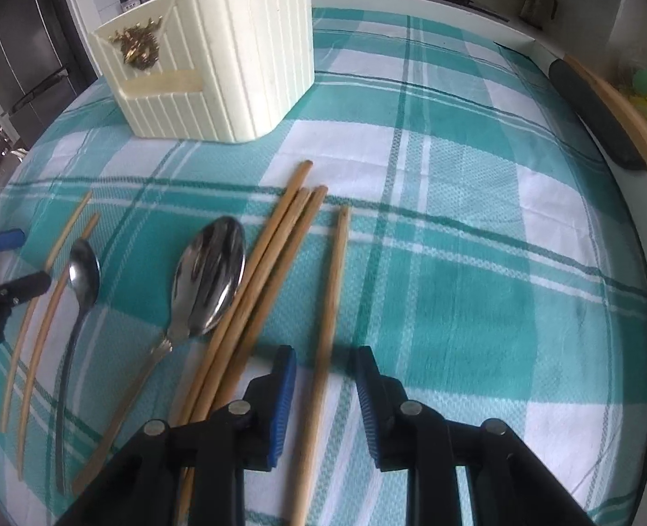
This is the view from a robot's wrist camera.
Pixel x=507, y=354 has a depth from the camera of 120 mm.
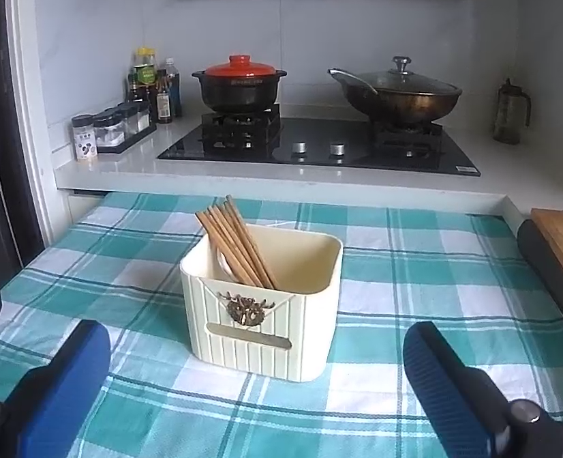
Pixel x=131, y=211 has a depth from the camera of 836 mm.
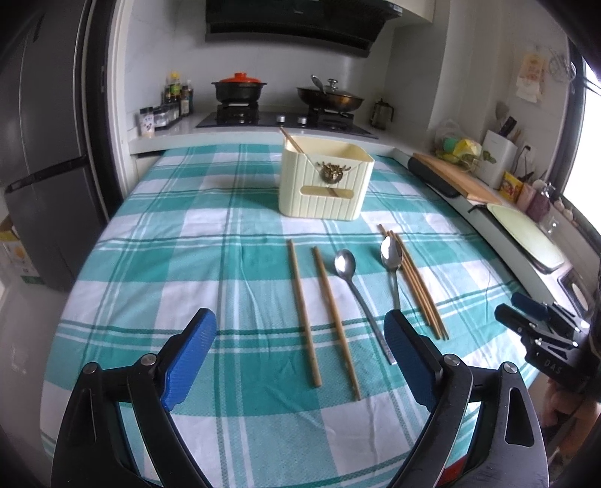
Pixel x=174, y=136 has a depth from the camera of 648 mm.
